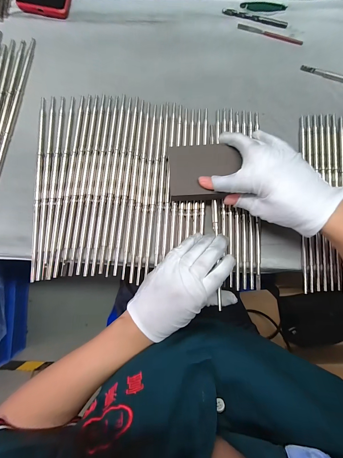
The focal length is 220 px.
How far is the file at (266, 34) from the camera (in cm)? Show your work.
Edge pixels: (237, 25), (303, 43)
True span ≈ 11.2 cm
Span in the image = √((303 - 237)² + (43 - 25)²) = 68 px
Distance from the camera = focal length · true span / span in the image = 220 · 11.2 / 68 = 36.2 cm
